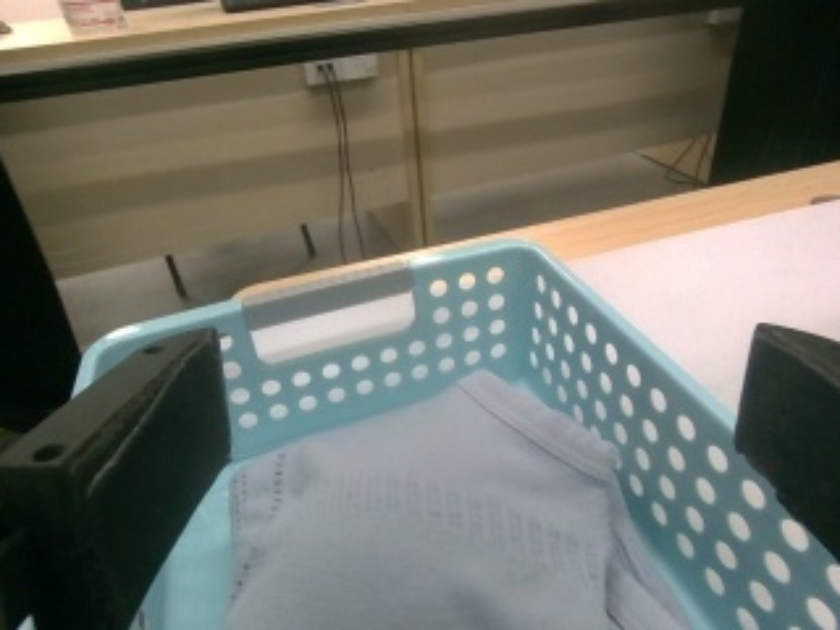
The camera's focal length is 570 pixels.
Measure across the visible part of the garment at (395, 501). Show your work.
Physical span ≈ 14.8 cm
Edge pixels: (232, 501), (620, 501)
Span in the image = 620 - 232 = 388 px
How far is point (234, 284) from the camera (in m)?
1.665
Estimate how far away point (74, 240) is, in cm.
128.4
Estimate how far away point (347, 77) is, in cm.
131.4
